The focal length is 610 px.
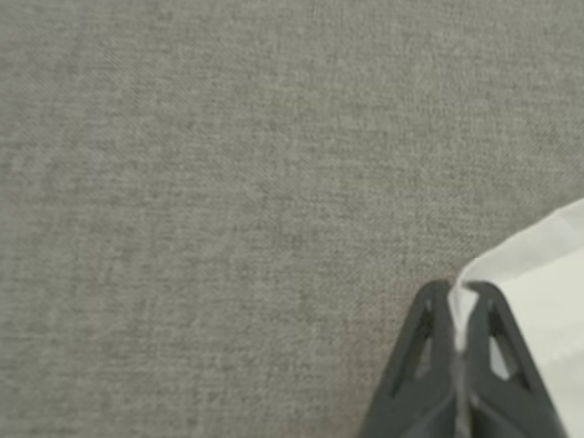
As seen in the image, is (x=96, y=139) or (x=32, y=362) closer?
(x=32, y=362)

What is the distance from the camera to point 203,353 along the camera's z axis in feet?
0.39

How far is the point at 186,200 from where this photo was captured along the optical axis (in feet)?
0.45

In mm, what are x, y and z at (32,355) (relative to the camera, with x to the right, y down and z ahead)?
(-44, 24, 120)

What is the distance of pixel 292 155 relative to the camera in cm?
14.1

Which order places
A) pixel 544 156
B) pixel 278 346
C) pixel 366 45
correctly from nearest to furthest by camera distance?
pixel 278 346
pixel 544 156
pixel 366 45

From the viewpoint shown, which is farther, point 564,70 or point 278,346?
point 564,70

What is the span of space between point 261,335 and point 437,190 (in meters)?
0.05

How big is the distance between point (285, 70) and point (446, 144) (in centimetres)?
4.3

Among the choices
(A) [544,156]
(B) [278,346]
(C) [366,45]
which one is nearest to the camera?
(B) [278,346]

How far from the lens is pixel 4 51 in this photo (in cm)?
16.2

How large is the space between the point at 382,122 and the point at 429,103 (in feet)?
0.04

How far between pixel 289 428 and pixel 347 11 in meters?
0.11

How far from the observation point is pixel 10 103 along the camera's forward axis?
15.3cm

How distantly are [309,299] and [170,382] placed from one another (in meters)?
0.03

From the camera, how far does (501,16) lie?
0.551ft

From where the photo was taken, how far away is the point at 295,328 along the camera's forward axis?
4.68 inches

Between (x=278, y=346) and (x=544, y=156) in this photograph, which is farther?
(x=544, y=156)

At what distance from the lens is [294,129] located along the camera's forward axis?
0.15 m

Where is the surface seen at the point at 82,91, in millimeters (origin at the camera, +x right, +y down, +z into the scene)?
(-45, -28, 154)

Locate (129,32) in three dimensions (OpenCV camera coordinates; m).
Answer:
(-0.037, -0.045, 0.165)

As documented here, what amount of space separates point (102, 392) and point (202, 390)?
16mm

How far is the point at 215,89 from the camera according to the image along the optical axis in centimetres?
15.3
